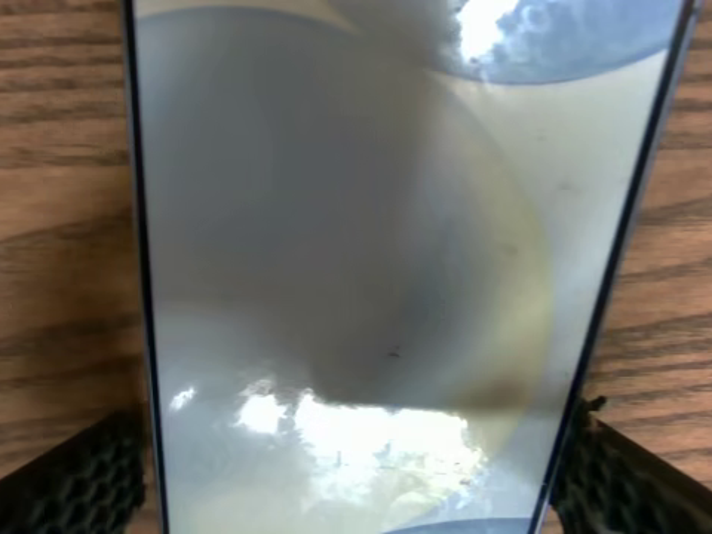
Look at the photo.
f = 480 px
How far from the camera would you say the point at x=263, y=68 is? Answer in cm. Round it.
7 cm.
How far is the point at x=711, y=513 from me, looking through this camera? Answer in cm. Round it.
7 cm.
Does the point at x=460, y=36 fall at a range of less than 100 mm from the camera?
Yes.
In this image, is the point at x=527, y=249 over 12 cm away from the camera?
No.
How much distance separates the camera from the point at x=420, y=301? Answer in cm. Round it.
8 cm.
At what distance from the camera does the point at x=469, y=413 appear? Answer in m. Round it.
0.09 m.
